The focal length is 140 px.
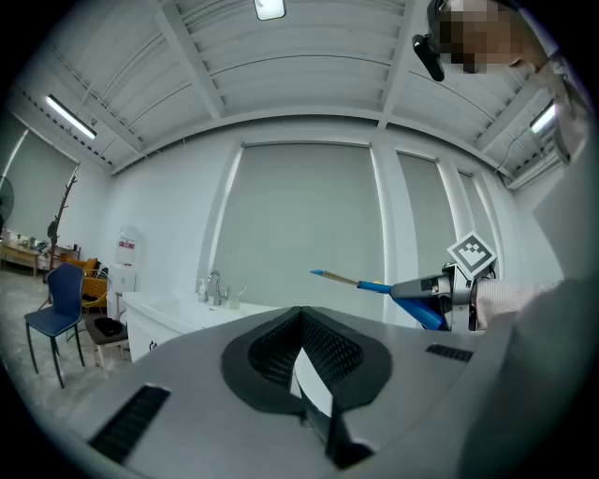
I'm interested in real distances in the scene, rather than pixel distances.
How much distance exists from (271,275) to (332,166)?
123.0 centimetres

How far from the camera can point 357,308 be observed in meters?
1.04

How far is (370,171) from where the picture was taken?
4.398ft

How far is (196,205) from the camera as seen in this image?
3.840 feet

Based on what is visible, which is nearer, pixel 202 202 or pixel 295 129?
pixel 202 202

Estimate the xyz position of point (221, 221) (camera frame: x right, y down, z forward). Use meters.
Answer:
(-0.760, -0.183, 1.278)

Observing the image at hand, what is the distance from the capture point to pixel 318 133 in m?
1.35

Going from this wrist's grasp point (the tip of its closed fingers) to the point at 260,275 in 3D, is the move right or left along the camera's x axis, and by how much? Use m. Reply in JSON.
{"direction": "left", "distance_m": 0.329}

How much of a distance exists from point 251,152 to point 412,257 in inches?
77.20

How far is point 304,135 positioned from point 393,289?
173.7cm

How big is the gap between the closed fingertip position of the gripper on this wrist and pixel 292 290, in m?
1.05

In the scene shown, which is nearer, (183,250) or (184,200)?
(183,250)

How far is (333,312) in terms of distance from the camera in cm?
9.4

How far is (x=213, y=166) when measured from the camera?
1.27m

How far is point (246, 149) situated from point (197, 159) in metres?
0.61

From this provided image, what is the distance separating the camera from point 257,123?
54.39 inches

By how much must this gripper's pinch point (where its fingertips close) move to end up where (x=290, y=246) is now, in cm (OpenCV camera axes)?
(-8.0, 0.2, 107.6)

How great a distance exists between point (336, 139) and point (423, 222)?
129.7 centimetres

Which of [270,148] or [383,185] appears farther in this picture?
[270,148]

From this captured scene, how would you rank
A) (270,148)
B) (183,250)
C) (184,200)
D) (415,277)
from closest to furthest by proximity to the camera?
(415,277)
(183,250)
(184,200)
(270,148)

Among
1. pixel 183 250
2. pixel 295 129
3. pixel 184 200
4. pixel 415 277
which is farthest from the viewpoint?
pixel 295 129

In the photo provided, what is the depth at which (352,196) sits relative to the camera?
1275mm

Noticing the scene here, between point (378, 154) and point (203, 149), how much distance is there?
2.03 m

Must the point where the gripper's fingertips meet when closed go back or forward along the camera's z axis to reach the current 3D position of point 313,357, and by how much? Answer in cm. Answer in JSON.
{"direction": "back", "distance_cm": 2.6}

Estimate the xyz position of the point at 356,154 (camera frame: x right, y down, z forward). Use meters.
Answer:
(0.647, -0.970, 1.403)

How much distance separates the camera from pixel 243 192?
1343 mm

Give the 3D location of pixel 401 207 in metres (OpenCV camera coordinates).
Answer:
(0.895, -0.288, 1.071)
